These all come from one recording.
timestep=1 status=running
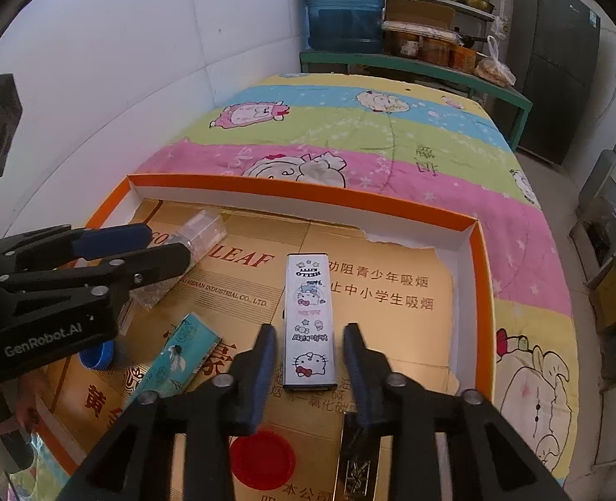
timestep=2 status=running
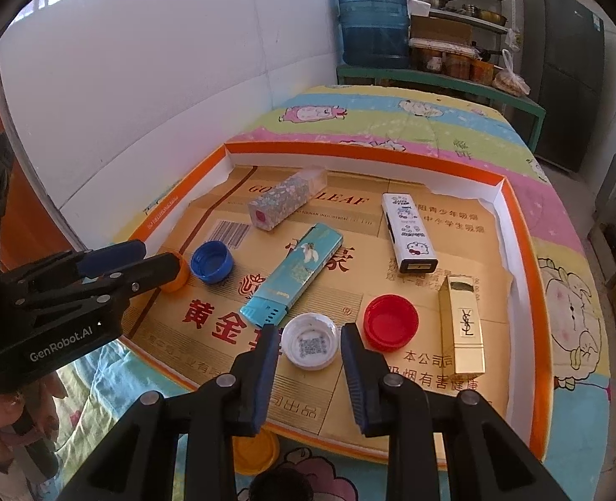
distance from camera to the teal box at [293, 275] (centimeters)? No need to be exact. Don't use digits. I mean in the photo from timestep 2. Sixteen centimetres
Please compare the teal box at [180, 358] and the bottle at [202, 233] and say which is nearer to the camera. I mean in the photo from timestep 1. The teal box
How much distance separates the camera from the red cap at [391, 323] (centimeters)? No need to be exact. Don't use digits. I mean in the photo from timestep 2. Thirteen centimetres
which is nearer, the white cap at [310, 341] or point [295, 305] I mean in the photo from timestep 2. The white cap at [310, 341]
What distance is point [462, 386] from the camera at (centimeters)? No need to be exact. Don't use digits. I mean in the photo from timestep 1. Ten centimetres
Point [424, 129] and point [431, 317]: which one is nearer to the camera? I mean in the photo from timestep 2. Point [431, 317]
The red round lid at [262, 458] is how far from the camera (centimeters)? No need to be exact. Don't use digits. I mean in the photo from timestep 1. Nine centimetres
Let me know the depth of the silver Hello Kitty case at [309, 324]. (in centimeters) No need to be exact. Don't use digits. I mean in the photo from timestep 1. Twelve centimetres
